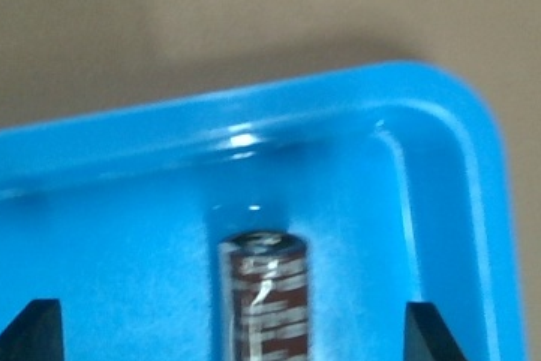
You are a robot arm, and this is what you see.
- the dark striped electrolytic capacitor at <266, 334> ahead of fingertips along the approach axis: 1.4 cm
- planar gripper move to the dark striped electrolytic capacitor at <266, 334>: right: 0.9 cm, down: 0.7 cm
